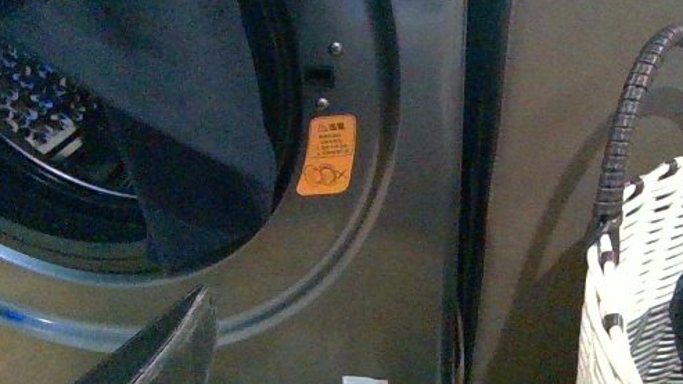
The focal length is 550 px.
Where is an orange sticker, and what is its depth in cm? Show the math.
Position in the image: (327, 167)
Edge pixels: (307, 151), (354, 160)
Size in the image = √((354 − 307)² + (160 − 151)²) = 48 px
True size ≈ 3.2 cm
Depth = focal length × true size ÷ size in the image = 550 × 3.2 ÷ 48 = 36.7 cm
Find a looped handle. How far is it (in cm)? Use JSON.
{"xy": [679, 35], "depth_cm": 26.8}
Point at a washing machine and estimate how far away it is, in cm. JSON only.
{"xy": [334, 365], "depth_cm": 48.2}
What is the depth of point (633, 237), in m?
0.309
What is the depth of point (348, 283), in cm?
42.9
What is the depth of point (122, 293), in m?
0.475
